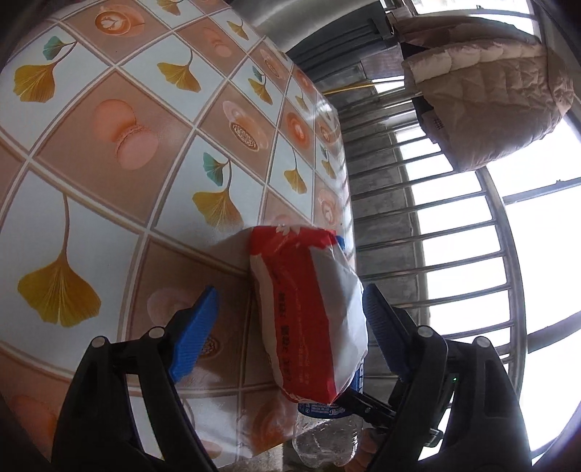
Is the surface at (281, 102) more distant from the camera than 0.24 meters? yes
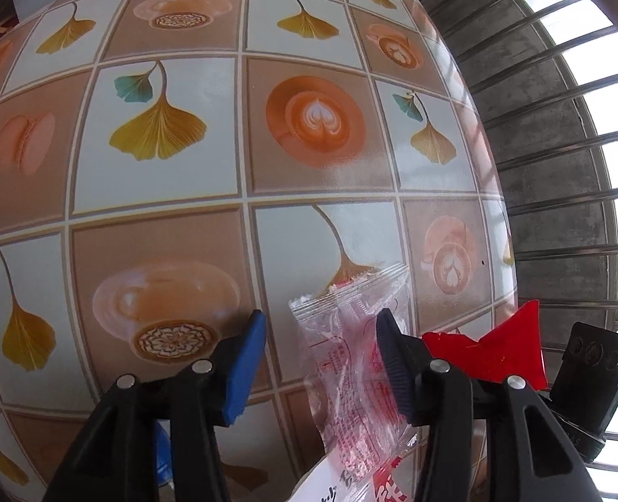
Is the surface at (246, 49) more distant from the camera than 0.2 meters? no
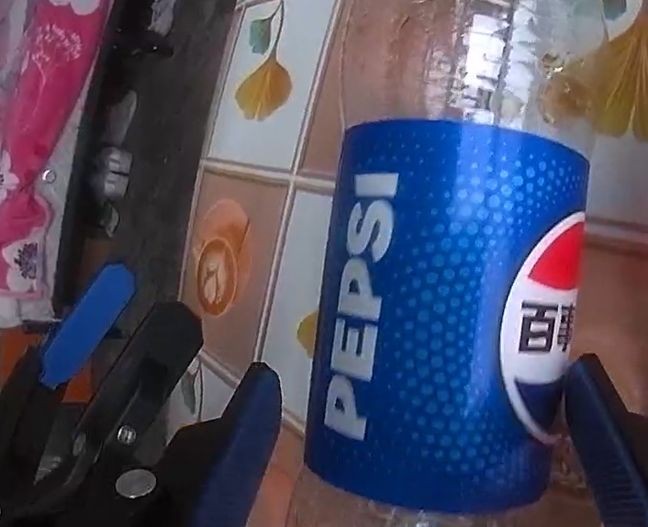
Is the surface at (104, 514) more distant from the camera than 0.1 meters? no
